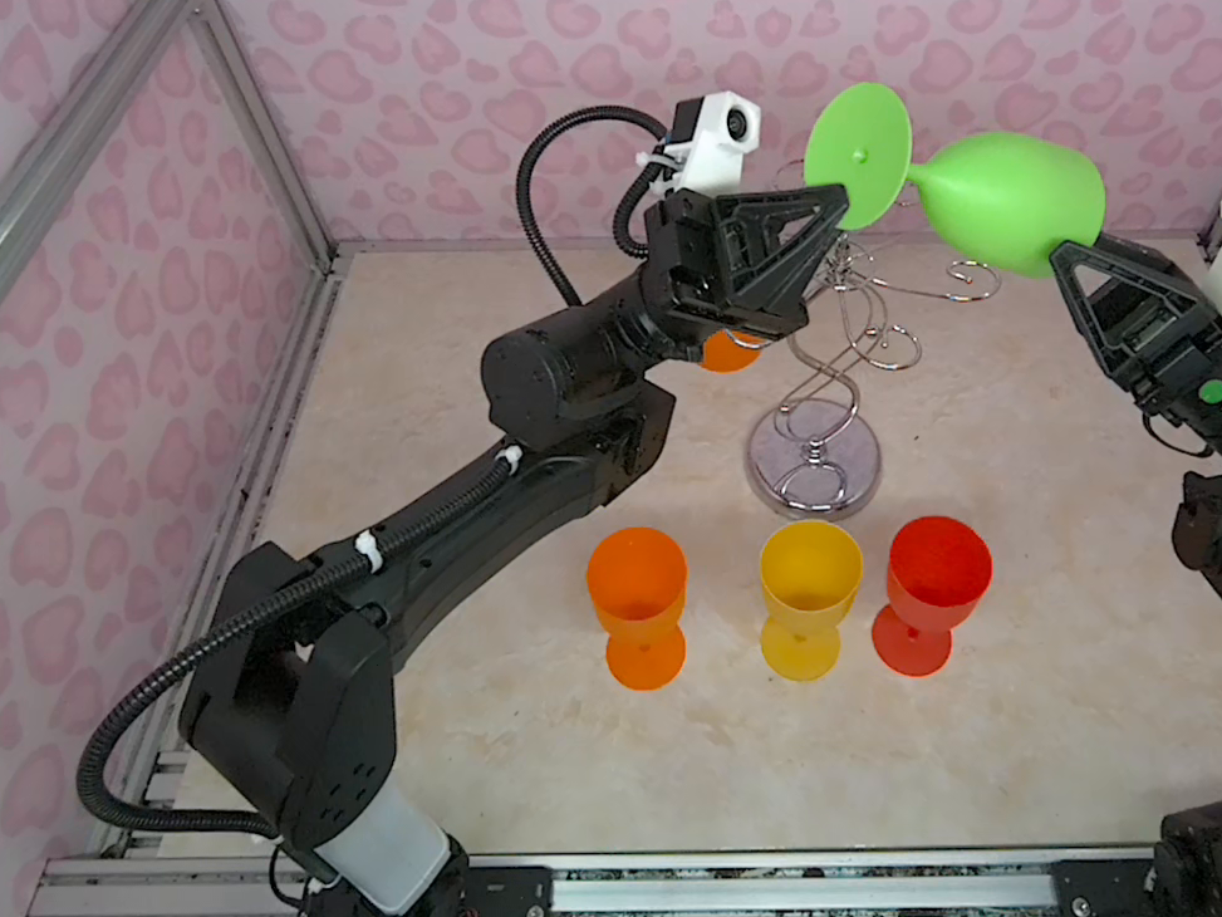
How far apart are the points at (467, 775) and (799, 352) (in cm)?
47.4
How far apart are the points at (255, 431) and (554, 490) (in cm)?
71.1
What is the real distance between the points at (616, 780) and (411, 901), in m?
0.23
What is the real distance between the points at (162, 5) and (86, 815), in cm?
75.0
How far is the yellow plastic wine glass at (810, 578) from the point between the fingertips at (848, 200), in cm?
44.8
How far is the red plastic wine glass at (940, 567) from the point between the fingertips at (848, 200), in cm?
42.2
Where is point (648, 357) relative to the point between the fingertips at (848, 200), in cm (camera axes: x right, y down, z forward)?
-11.0, 8.5, 7.8
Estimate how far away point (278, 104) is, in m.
1.09
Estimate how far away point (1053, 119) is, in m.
1.13
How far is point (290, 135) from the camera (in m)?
1.13
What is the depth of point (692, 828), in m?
0.80
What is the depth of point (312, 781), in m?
0.43
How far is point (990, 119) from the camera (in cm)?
112.7
